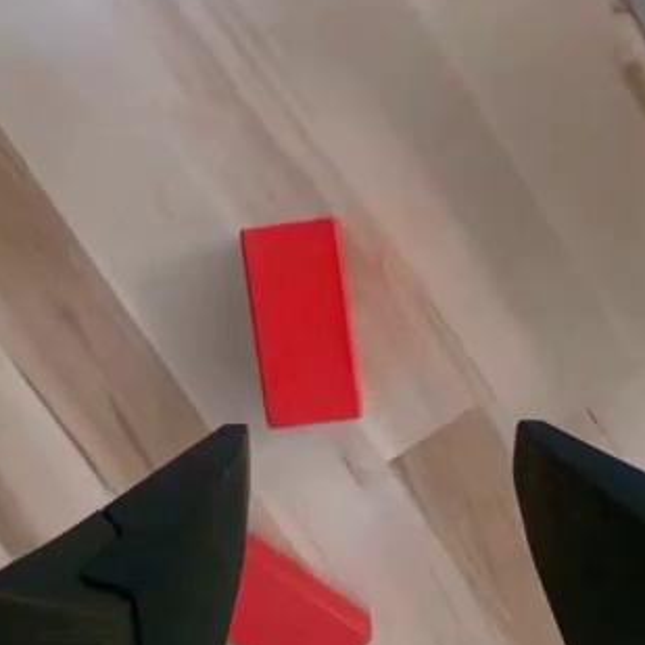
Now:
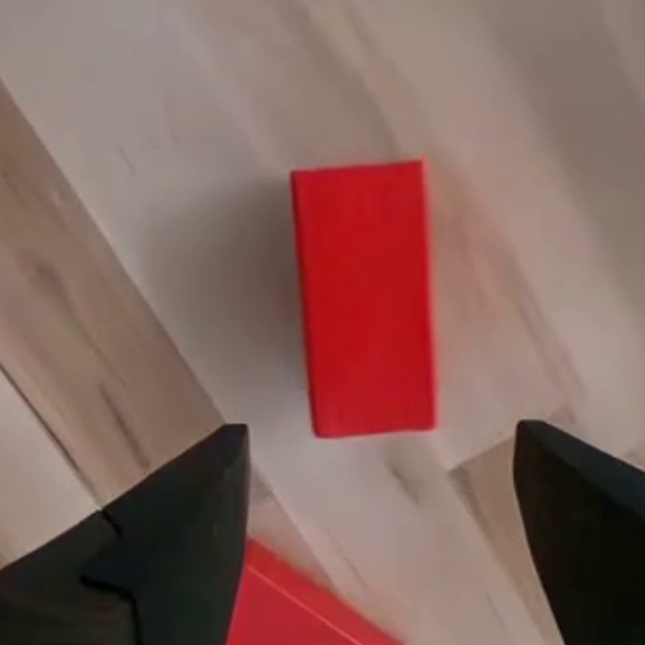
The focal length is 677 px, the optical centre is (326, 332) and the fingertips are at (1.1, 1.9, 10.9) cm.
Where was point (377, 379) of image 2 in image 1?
[313, 381]
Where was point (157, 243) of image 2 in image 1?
[151, 288]
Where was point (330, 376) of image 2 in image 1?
[277, 380]
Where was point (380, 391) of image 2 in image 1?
[316, 390]
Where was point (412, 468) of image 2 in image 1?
[358, 458]
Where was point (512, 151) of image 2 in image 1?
[416, 208]
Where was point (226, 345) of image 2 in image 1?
[204, 363]
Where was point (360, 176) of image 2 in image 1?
[289, 231]
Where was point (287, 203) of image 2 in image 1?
[238, 253]
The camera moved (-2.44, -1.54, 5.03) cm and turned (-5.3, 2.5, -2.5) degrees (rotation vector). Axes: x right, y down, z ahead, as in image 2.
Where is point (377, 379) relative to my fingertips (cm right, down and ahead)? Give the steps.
Match in image 1: (313, 381)
Lens distortion: small
Corrected for the turn = (313, 381) rotated by (5.3, -2.5, 2.5) degrees = (283, 317)
Shift in x = 283 - 377 = -94 px
Pixels from centre = 283 - 326 = -43 px
Depth = (focal length * move right - pixels from centre * move ahead) / shift = (677 * (-2.44) - (-43) * 5.03) / (-94) = (-1651.88 - (-216.29)) / (-94) = -1435.59 / (-94) = 15.3 cm
Right of the camera = (x - centre x) * depth / focal length = (377 - 326) * 15.3 / 677 = 1.2 cm
Down from the camera = (y - centre y) * depth / focal length = (379 - 332) * 15.3 / 677 = 1.1 cm
Offset = (right, down, depth) - fingertips = (1.2, 1.1, 15.3) - (1.1, 1.9, 10.9) = (0.1, -0.8, 4.4) cm
Between the fingers? no
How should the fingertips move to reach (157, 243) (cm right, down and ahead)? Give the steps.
Match in image 1: (151, 288)
Lens distortion: small
Corrected for the turn = (151, 288) rotated by (5.3, -2.5, 2.5) degrees = (121, 215)
Shift in x = 121 - 157 = -36 px
Pixels from centre = 121 - 326 = -205 px
Depth = (focal length * move right - pixels from centre * move ahead) / shift = (677 * (-2.44) - (-205) * 5.03) / (-36) = (-1651.88 - (-1031.15)) / (-36) = -620.73 / (-36) = 17.2 cm
Right of the camera = (x - centre x) * depth / focal length = (157 - 326) * 17.2 / 677 = -4.3 cm
Down from the camera = (y - centre y) * depth / focal length = (243 - 332) * 17.2 / 677 = -2.3 cm
Offset = (right, down, depth) - fingertips = (-4.3, -2.3, 17.2) - (1.1, 1.9, 10.9) = (-5.4, -4.2, 6.3) cm
Between the fingers? no
